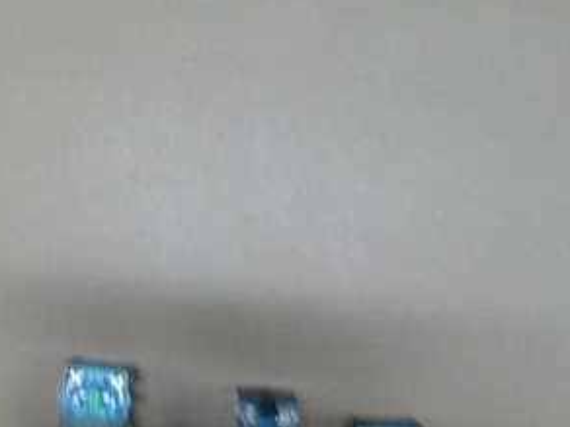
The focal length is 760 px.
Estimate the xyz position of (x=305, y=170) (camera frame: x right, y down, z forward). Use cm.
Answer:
(0.9, -2.1, 39.1)

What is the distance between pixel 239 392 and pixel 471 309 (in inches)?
4.94

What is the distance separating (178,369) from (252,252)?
0.237 ft

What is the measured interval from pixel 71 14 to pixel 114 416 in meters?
0.204

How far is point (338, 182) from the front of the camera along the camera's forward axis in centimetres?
39.2

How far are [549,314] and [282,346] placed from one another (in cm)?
13.6

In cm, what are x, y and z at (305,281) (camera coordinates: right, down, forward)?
(1.0, 3.5, 38.9)

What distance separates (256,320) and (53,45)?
175mm

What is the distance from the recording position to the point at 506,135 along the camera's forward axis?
0.396m

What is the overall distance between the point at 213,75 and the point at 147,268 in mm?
103

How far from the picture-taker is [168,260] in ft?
1.267

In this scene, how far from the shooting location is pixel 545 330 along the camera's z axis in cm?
39.4

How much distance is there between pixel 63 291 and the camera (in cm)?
38.3

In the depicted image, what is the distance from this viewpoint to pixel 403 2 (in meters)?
0.396

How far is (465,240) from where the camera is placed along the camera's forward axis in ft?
1.292

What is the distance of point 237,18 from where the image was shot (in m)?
0.392

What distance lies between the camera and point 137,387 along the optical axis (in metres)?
0.384

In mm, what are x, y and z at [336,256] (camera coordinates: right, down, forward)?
(26, 22, 390)
